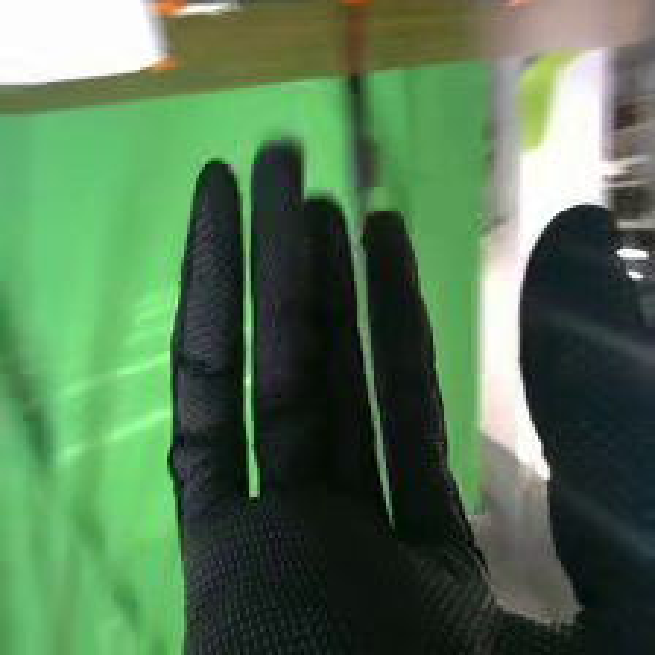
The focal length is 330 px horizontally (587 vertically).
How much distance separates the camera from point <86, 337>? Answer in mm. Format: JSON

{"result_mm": 976}

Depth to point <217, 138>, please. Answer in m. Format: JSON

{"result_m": 1.06}

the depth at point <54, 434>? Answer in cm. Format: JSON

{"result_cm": 98}

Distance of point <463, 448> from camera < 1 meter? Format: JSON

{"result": false}

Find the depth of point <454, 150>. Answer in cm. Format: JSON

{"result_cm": 131}

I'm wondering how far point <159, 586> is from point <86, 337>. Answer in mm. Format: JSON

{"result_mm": 536}

